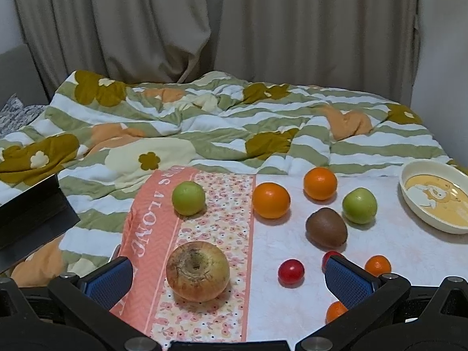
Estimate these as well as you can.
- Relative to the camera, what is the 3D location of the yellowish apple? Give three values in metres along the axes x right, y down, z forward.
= (-0.035, 0.087, 0.320)
